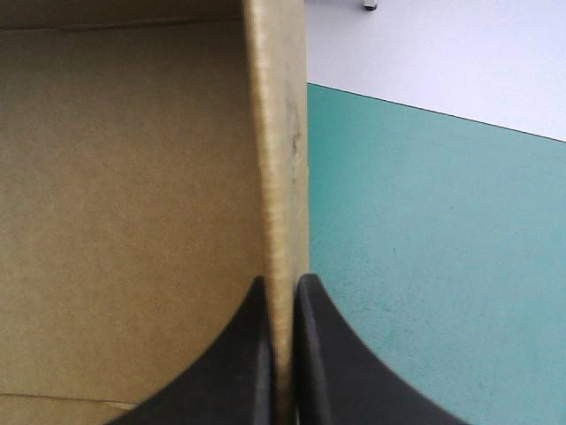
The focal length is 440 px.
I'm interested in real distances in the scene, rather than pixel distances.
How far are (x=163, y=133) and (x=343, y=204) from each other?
37.9cm

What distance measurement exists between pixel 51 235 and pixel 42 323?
43mm

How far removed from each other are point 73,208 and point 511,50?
64.5 centimetres

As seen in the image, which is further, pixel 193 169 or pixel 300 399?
pixel 193 169

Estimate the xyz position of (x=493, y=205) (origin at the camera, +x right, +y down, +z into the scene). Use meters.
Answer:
(0.247, 0.016, 0.513)

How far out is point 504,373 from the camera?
1.369 ft

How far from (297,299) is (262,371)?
0.03 m

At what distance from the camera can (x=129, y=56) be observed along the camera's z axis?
18.0 centimetres

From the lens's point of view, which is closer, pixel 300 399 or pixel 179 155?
pixel 300 399

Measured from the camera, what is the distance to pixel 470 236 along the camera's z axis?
0.50 m

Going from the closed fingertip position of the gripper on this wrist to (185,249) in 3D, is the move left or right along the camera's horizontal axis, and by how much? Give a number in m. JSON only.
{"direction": "left", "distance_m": 0.044}

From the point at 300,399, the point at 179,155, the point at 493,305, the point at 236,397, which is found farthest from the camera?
the point at 493,305

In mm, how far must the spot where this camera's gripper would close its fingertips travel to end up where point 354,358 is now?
44

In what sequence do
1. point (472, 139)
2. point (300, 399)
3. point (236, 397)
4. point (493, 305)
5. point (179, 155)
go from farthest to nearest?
1. point (472, 139)
2. point (493, 305)
3. point (179, 155)
4. point (300, 399)
5. point (236, 397)

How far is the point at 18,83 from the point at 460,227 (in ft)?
1.50

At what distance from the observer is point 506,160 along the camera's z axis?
1.784 feet

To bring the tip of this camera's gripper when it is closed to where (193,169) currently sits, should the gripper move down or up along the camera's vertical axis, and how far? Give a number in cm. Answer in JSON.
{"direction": "up", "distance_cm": 4.2}

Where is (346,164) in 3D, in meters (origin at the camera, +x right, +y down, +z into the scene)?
(0.084, -0.036, 0.570)

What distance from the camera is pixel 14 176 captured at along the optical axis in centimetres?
19.5

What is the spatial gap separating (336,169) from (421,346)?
0.768ft

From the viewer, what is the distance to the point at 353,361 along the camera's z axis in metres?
0.08

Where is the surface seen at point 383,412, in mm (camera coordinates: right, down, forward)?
(14, 31, 62)

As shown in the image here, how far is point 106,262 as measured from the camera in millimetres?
196

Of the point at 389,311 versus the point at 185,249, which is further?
the point at 389,311

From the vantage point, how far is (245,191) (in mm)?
184

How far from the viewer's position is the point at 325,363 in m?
0.08

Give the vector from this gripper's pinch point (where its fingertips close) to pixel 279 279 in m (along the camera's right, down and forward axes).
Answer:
(-0.002, -0.014, -0.032)
